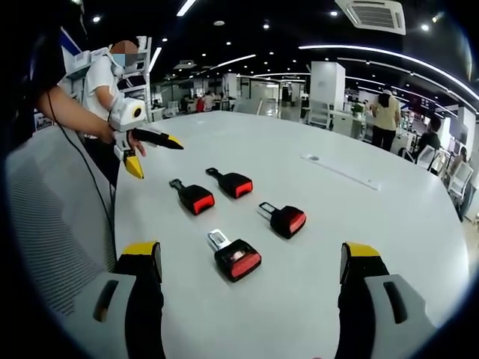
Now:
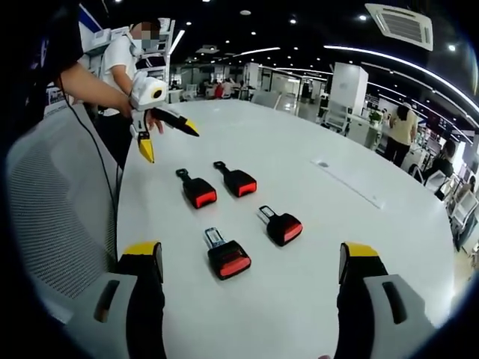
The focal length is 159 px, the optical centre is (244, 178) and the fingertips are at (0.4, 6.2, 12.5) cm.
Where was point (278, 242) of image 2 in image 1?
[284, 235]
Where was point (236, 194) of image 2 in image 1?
[234, 195]
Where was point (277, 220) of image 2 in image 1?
[279, 214]
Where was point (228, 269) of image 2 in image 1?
[238, 268]
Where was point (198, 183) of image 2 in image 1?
[194, 189]
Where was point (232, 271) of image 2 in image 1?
[243, 271]
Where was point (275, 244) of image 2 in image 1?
[281, 237]
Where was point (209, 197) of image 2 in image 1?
[206, 201]
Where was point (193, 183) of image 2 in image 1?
[189, 190]
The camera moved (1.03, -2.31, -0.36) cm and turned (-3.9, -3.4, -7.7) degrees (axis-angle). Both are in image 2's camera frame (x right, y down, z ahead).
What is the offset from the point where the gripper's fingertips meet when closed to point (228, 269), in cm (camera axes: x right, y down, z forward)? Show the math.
In image 1: (238, 268)
Lens distortion: too large to triangulate
Depth ≈ 18.8 cm
Right of the camera ≈ -2.1 cm
Down from the camera ≈ 12.2 cm
Offset = (right, down, depth) - fingertips = (-2.1, 12.2, 18.8) - (0.4, 6.2, 12.5) = (-2.5, 6.0, 6.3) cm
Is that point where the fingertips would close? no
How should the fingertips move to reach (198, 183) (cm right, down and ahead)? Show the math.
In image 1: (194, 189)
Lens distortion: small
Without the rotation = (194, 189) rotated by (3.9, 3.4, 7.7) degrees = (204, 172)
Parallax in y = 172 - 183 = -11 px
Pixels from centre = 172 - 178 = -6 px
Depth = (focal length * move down - pixels from centre * move ahead) / parallax = (159 * (-2.31) - (-6) * (-0.36)) / (-11) = (-367.29 - 2.16) / (-11) = -369.45 / (-11) = 33.6 cm
Right of the camera ≈ -9.9 cm
Down from the camera ≈ 1.1 cm
Offset = (right, down, depth) - fingertips = (-9.9, 1.1, 33.6) - (0.4, 6.2, 12.5) = (-10.3, -5.1, 21.1) cm
Is that point where the fingertips would close? no
